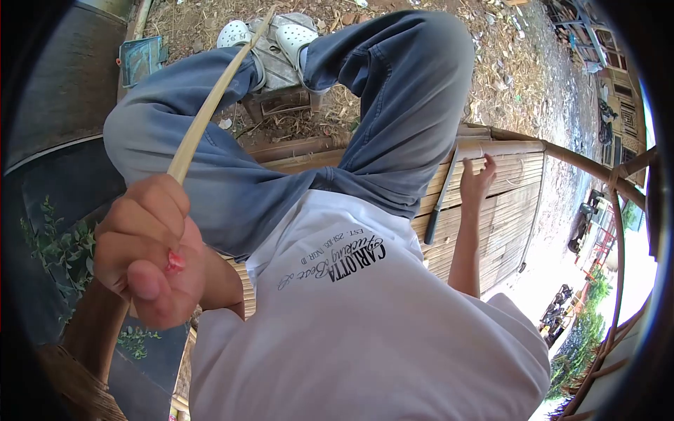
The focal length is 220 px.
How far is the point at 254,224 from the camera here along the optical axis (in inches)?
11.87

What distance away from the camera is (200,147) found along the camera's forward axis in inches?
9.74

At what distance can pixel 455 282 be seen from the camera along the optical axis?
1.172 ft

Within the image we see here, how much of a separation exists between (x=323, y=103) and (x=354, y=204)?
84.0cm

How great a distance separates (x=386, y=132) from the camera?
0.266m

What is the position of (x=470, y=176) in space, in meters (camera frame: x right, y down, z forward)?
(0.262, -0.060, 0.352)

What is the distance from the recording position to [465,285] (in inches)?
13.44

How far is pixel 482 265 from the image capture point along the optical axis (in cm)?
73.7

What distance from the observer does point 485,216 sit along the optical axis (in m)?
0.637

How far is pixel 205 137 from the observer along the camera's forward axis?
25.6cm

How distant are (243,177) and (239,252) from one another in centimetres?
11.4

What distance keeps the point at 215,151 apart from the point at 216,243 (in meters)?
0.132

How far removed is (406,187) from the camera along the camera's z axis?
306mm

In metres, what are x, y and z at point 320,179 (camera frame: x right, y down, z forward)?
(-0.021, -0.042, 0.330)

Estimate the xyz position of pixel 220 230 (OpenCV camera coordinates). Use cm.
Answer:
(-15.8, 3.2, 27.0)
